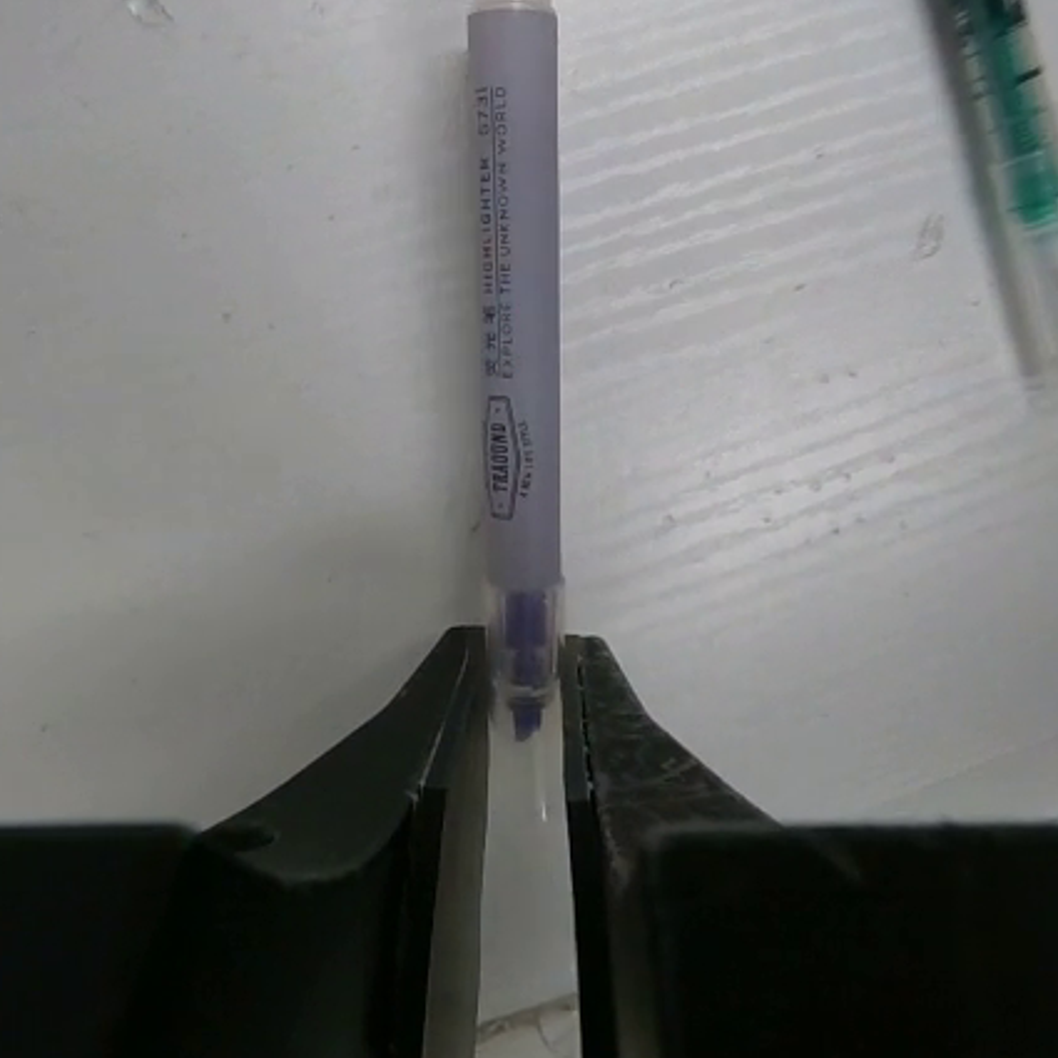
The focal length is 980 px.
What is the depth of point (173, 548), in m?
0.152
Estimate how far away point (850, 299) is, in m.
0.154
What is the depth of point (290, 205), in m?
0.140
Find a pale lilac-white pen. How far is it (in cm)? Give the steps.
Pixel: (514, 16)
Endpoints: (484, 350), (559, 349)
Apparent size = √((559 - 484)² + (350 - 349)²) = 75 px
Physical size ≈ 1.0 cm
Distance from the camera = focal length · physical size / apparent size = 980 · 1.0 / 75 = 13.1 cm
